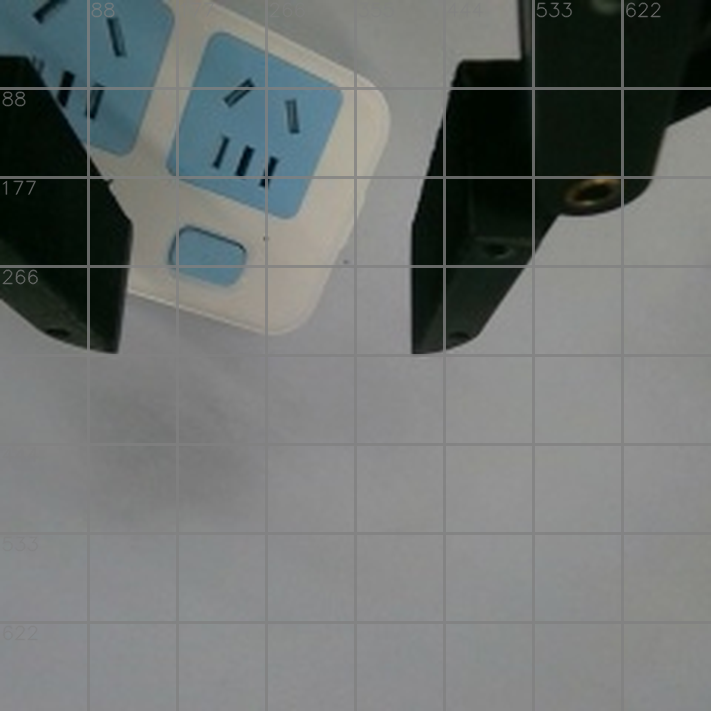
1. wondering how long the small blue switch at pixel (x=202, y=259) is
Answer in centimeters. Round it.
2 centimeters
